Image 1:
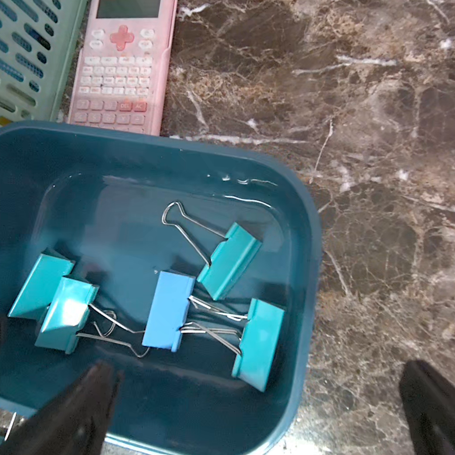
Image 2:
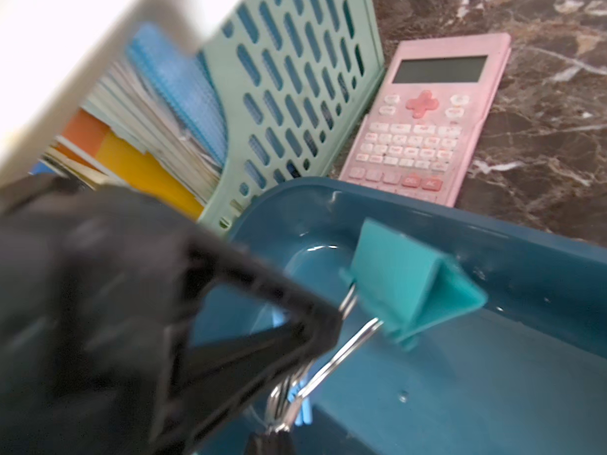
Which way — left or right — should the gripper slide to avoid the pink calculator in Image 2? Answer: left
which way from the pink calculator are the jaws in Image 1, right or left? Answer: right
